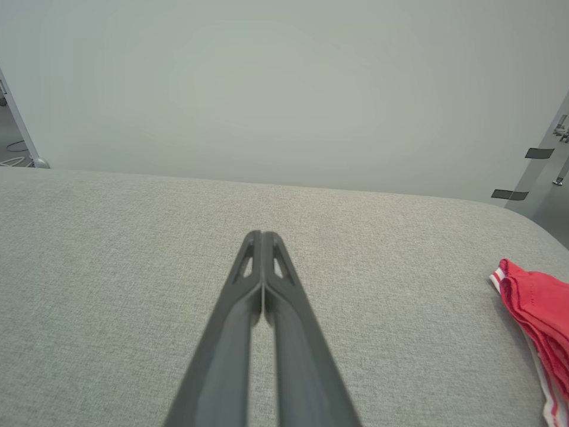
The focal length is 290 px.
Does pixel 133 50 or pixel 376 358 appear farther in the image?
pixel 133 50

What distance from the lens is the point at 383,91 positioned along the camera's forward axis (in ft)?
1.812

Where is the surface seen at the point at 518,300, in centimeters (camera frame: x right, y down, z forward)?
(19.9, 7.4, 26.4)

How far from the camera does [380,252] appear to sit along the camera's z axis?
0.335m

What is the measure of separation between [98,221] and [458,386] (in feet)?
1.283

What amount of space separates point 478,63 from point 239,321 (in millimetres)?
619

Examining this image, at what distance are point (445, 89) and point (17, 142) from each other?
202.1 cm

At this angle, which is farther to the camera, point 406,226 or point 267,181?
point 267,181

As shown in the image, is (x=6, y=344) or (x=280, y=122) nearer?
(x=6, y=344)

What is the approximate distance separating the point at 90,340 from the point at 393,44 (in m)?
0.593

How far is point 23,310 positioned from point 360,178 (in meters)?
0.609

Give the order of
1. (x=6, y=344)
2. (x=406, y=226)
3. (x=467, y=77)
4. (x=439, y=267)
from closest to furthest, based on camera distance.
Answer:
(x=6, y=344)
(x=439, y=267)
(x=406, y=226)
(x=467, y=77)

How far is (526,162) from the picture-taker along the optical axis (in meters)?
0.601

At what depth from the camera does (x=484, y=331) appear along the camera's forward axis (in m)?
0.261

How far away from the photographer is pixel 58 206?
0.358 meters

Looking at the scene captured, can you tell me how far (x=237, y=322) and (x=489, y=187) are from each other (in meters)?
0.719

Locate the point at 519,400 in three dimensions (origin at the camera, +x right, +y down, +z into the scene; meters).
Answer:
(0.166, 0.132, 0.215)

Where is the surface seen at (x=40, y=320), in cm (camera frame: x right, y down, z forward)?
(-20.8, 9.2, 22.2)

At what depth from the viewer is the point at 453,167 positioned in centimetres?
62.2

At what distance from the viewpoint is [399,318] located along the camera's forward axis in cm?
26.3

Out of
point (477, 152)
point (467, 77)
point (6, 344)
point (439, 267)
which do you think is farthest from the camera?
point (477, 152)

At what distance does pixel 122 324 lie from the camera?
0.752ft

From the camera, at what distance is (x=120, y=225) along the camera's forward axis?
0.332m
